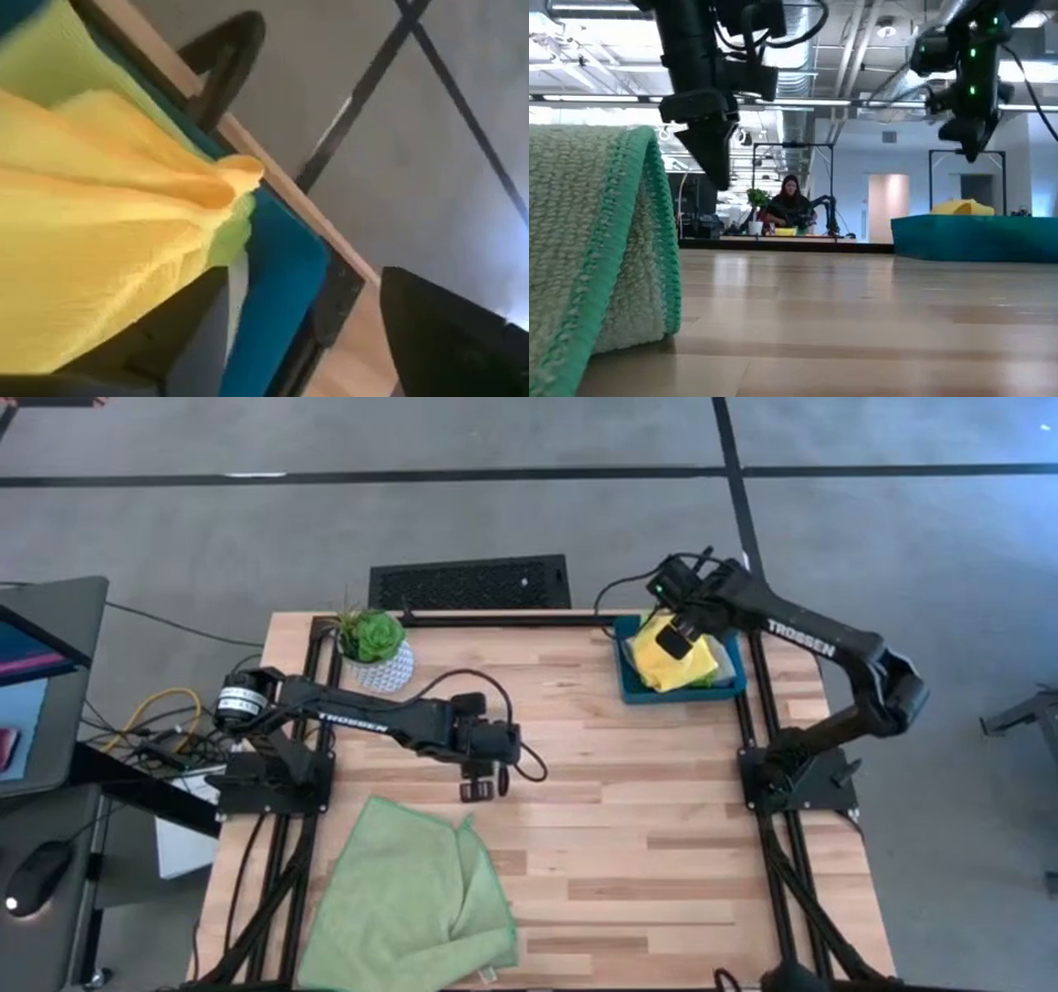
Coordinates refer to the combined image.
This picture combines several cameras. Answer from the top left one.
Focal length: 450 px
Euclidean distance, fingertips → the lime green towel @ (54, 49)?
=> The gap is 0.141 meters.
